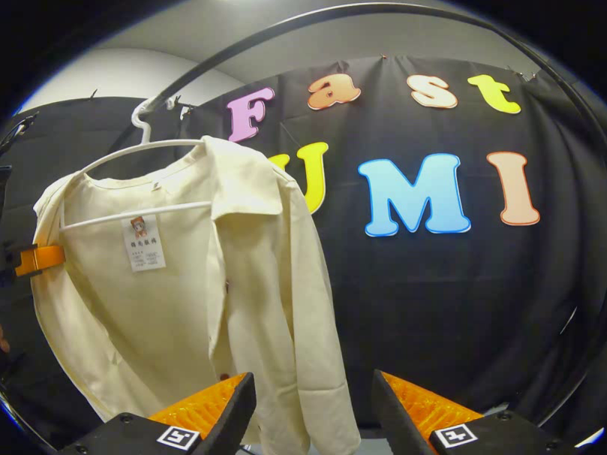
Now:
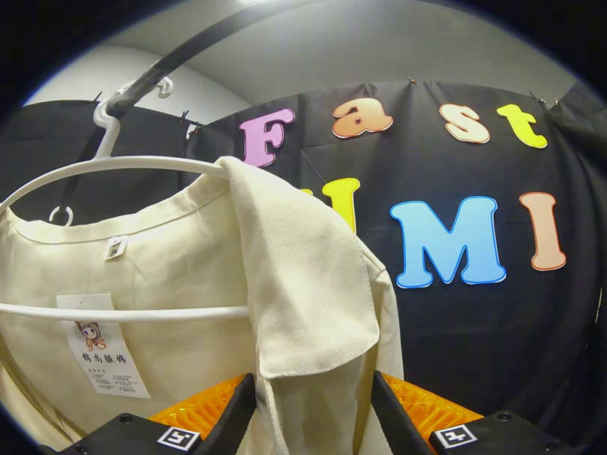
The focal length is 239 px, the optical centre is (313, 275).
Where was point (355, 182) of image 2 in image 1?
[324, 145]
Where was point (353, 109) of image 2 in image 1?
[326, 84]
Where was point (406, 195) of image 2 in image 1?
[372, 155]
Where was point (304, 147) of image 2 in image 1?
[282, 119]
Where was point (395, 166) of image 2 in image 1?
[363, 130]
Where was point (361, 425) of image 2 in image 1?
[280, 292]
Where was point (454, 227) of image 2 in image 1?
[417, 181]
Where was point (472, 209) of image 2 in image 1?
[435, 165]
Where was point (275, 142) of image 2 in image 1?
[258, 116]
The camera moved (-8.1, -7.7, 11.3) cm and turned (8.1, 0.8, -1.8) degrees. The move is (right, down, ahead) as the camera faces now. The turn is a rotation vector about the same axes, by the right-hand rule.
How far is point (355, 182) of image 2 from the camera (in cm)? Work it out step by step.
Same point in image 1: (324, 145)
Lens distortion: too large to triangulate
Estimated depth ≈ 71.5 cm
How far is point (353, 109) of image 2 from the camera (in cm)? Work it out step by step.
Same point in image 1: (326, 84)
Lens distortion: too large to triangulate
Estimated depth ≈ 71.4 cm
